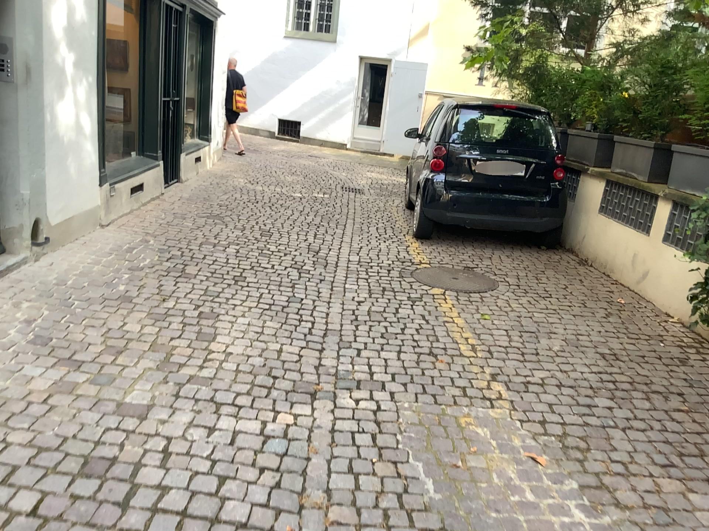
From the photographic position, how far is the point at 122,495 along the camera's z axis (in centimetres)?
199

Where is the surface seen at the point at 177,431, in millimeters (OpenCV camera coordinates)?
(-699, 676, 2400)

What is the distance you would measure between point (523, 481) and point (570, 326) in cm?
203

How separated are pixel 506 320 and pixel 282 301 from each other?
1.57 meters

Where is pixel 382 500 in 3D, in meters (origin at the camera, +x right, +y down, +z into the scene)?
(0.12, 0.86, 2.15)

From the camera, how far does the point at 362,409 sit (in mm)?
2775

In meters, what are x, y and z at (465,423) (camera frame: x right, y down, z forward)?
(0.54, 0.73, 2.73)

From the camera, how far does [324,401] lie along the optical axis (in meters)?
2.81

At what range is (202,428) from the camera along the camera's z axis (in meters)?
2.45

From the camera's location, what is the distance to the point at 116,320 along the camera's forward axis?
3.36 meters

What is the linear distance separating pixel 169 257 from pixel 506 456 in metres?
3.14

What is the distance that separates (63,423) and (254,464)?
0.78m

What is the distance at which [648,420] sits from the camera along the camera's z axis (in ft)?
9.48

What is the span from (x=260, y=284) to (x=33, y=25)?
7.29 ft

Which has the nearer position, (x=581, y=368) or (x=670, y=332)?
(x=581, y=368)

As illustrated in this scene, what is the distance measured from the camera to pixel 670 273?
15.4ft

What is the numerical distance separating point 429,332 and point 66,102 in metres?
3.11

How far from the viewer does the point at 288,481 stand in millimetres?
2203

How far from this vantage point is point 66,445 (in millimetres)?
2201

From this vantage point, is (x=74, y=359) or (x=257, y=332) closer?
(x=74, y=359)

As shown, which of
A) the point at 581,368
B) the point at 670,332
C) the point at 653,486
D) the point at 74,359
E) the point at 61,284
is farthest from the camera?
the point at 670,332

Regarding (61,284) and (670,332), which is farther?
(670,332)

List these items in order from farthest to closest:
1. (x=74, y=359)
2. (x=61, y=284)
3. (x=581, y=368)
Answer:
(x=61, y=284) > (x=581, y=368) > (x=74, y=359)
